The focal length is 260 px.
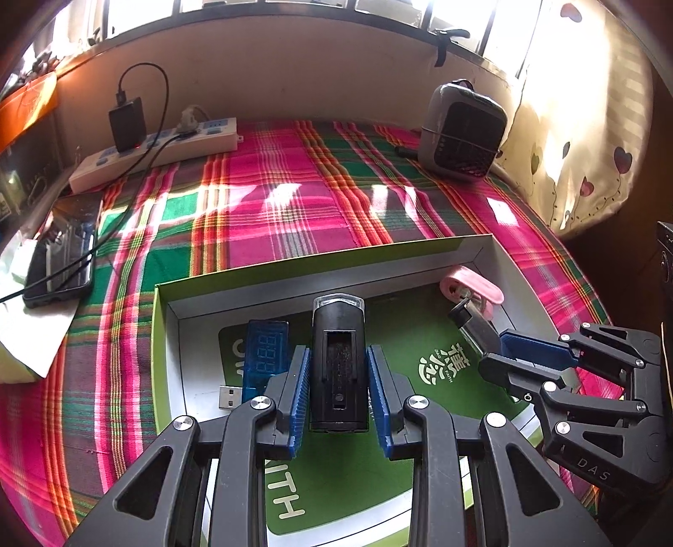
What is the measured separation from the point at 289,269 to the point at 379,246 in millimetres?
55

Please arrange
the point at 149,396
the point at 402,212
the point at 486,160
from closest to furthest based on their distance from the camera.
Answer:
the point at 149,396, the point at 402,212, the point at 486,160

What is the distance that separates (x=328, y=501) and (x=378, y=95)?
0.533 metres

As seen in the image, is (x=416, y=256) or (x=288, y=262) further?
(x=416, y=256)

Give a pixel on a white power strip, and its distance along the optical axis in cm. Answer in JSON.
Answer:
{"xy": [168, 152], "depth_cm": 23.8}

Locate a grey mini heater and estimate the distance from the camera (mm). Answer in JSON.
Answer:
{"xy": [462, 131], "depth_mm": 261}

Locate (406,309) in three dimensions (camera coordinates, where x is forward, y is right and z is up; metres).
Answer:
(0.171, 0.048, -0.016)

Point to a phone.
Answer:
[63, 248]

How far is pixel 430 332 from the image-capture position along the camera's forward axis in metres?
0.163

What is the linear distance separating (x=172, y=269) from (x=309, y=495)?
165mm

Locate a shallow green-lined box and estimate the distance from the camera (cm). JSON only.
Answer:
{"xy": [294, 263], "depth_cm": 13.9}

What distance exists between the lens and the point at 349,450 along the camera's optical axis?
0.370 ft

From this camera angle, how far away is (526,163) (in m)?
0.426

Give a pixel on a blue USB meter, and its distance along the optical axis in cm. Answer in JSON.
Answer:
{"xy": [263, 358], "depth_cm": 12.1}

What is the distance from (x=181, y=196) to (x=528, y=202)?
2.092ft

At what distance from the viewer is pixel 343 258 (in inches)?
5.87

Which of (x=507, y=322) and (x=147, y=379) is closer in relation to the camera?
(x=147, y=379)

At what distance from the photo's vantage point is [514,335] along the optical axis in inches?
5.47

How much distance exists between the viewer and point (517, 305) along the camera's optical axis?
6.81 inches

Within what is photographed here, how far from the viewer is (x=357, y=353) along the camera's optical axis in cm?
11.4

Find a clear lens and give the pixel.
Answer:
(339, 301)

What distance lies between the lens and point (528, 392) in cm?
10.0

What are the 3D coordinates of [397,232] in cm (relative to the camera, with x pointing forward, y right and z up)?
(22.3, 5.5, 4.8)
